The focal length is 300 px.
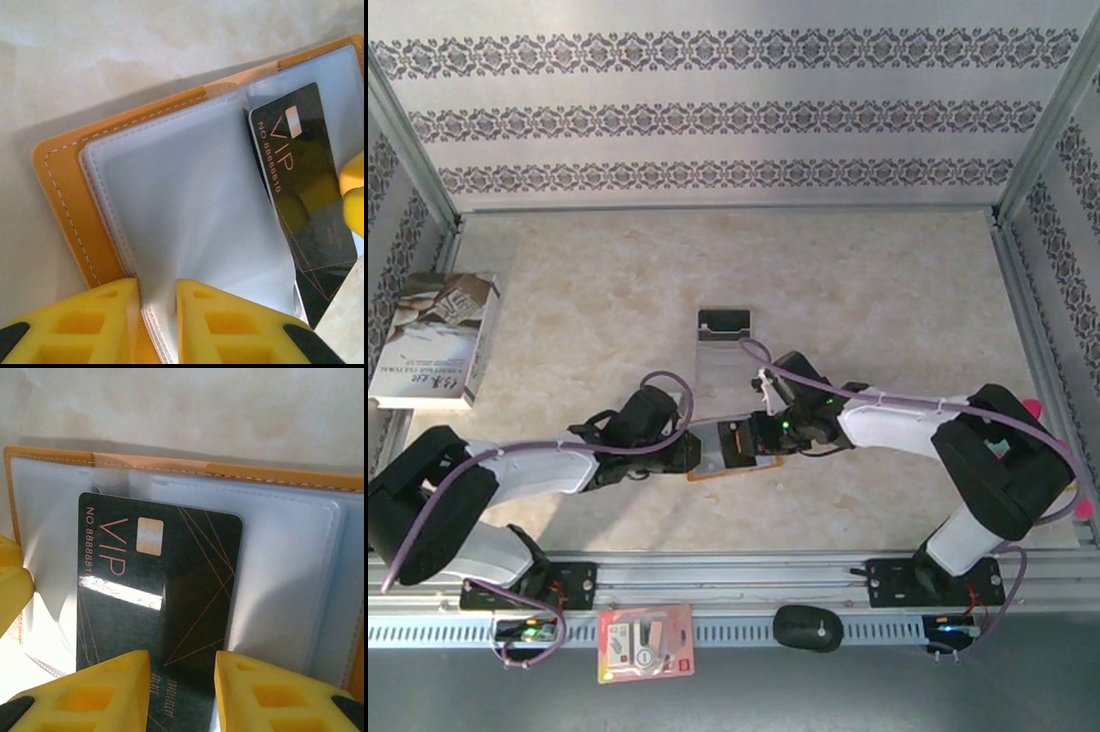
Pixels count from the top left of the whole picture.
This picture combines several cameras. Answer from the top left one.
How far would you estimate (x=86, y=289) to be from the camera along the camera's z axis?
87mm

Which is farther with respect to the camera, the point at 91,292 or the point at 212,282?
the point at 212,282

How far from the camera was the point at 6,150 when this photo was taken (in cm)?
7.6

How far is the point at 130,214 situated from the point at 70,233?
18 millimetres

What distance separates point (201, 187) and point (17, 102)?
0.061 metres

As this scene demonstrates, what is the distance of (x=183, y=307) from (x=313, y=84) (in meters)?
0.104

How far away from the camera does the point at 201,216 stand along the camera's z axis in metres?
0.100

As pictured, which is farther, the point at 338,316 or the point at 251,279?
the point at 338,316

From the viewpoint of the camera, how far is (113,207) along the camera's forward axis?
86 mm

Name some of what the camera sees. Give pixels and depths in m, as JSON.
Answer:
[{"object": "black credit card", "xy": [298, 189], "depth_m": 0.119}]

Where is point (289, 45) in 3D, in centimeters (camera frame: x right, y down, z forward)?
(4.6, -6.0, 13.4)

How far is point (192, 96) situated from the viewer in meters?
0.104

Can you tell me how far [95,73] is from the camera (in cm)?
8.9

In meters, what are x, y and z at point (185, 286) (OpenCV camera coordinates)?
(0.001, 0.029, 0.083)

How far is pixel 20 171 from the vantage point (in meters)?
0.078

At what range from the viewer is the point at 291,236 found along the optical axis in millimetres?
117

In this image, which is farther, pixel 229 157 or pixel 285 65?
pixel 285 65

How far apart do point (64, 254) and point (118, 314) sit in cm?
2.8
